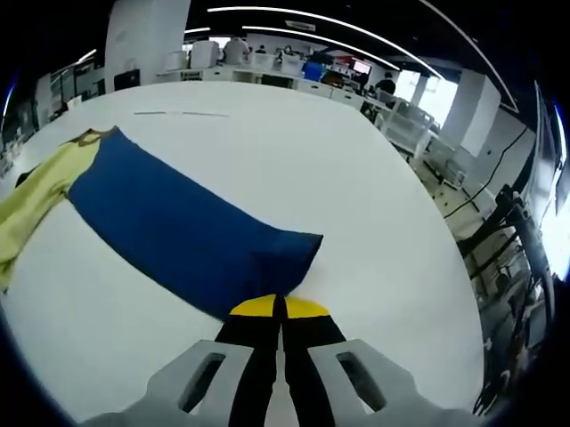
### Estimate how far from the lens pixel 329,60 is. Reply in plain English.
Looking through the camera, pixel 329,60 is about 418.6 cm away.

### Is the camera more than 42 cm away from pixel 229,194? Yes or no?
No

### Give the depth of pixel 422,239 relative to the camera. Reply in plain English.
The distance from the camera to pixel 422,239 comes out to 19.3 cm.

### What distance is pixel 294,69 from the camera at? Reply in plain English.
Pixel 294,69 is at a depth of 176.6 cm.

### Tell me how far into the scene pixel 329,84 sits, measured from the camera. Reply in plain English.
Looking through the camera, pixel 329,84 is about 175.4 cm away.

